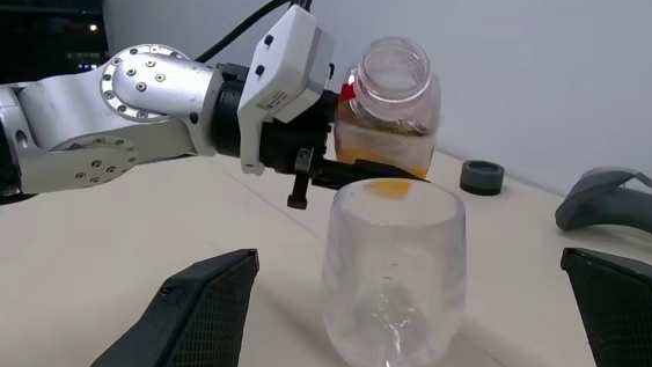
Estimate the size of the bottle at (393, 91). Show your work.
Real size ≈ 7.0 cm
Endpoints: (379, 161), (404, 38)
Size in the image = √((404 − 379)² + (161 − 38)²) = 126 px
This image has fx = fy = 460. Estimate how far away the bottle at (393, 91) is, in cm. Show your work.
Depth = focal length × real size ÷ size in the image = 460 × 7.0 ÷ 126 = 25.6 cm
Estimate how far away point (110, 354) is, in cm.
6.2
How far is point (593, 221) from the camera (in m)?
0.522
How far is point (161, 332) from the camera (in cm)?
6.5
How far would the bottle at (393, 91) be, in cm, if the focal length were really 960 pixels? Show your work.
Depth = focal length × real size ÷ size in the image = 960 × 7.0 ÷ 126 = 53.3 cm
